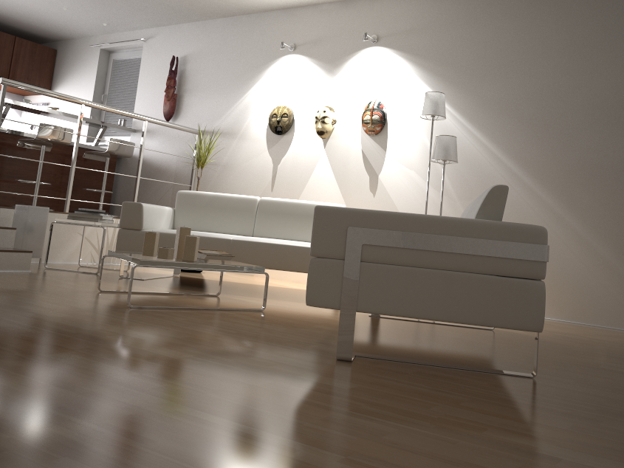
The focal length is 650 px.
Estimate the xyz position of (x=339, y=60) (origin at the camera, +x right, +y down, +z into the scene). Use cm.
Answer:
(27, -169, 619)

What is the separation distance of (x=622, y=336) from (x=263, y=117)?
13.0 feet

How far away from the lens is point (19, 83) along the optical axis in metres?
5.39

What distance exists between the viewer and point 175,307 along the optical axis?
3564 mm

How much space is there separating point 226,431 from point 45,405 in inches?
17.5

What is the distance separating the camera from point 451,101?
5.50m

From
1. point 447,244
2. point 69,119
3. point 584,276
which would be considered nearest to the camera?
point 447,244

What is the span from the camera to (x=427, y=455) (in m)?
1.51

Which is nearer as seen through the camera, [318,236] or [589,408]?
[589,408]

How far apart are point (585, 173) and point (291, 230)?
2.35 meters

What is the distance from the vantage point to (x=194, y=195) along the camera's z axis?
5.56m

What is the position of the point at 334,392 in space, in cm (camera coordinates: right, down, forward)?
(7, 47, 202)

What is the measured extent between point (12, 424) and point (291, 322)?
206cm

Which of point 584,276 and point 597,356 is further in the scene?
point 584,276

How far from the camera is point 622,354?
135 inches

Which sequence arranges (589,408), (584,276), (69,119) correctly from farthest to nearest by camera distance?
1. (69,119)
2. (584,276)
3. (589,408)

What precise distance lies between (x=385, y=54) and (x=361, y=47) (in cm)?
28

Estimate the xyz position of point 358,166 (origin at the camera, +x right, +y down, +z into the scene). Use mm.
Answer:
(434, -630, 6002)

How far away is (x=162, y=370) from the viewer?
2.09 meters

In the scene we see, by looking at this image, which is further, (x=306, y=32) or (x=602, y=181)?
(x=306, y=32)

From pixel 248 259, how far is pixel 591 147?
8.95 feet

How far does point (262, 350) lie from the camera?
102 inches

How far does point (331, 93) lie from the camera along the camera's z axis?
6.22 m
